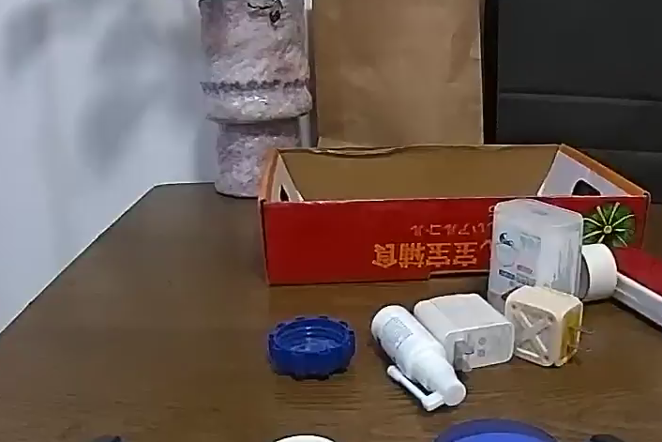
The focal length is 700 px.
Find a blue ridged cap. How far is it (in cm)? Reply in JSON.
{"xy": [310, 347], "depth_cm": 43.4}
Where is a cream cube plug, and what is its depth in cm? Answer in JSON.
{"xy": [542, 324], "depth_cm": 42.8}
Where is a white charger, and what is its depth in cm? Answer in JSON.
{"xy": [465, 330], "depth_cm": 42.6}
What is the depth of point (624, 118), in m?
0.780
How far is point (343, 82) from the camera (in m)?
0.838
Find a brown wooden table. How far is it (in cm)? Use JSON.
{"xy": [174, 300], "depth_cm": 54.1}
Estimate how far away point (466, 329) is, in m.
0.427
